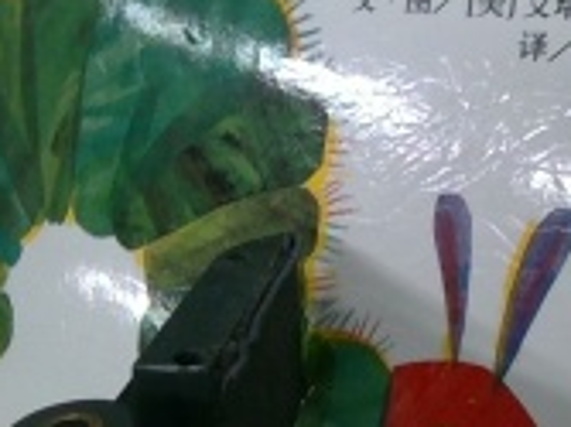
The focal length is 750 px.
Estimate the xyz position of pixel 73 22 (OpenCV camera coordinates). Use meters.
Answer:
(-0.031, -0.029, 0.120)

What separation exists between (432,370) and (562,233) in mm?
22

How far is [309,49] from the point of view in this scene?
94 mm

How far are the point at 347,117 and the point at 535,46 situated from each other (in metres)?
0.024

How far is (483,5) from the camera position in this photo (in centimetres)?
8.2

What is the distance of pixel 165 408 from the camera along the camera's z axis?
0.068 metres

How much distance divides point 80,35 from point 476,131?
0.066 metres

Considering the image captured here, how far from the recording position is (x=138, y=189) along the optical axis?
0.110 metres

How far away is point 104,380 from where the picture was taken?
0.115 metres

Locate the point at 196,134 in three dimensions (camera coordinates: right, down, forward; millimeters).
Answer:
(-11, -10, 104)

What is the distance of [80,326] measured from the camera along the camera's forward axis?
119 mm

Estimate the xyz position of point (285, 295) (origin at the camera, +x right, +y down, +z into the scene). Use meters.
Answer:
(0.000, 0.009, 0.086)

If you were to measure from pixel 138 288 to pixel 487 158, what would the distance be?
54mm

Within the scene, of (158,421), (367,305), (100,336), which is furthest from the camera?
(100,336)

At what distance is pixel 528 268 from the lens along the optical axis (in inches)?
3.08

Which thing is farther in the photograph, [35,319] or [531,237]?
[35,319]

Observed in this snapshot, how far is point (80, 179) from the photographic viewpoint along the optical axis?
0.118 m

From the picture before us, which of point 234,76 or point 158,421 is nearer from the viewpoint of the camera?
point 158,421

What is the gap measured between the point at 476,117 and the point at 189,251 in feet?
0.145

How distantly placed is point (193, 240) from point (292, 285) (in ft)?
0.068

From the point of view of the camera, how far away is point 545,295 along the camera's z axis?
0.253 feet

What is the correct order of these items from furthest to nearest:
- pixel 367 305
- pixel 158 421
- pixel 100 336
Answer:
1. pixel 100 336
2. pixel 367 305
3. pixel 158 421

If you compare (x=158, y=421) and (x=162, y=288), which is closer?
(x=158, y=421)
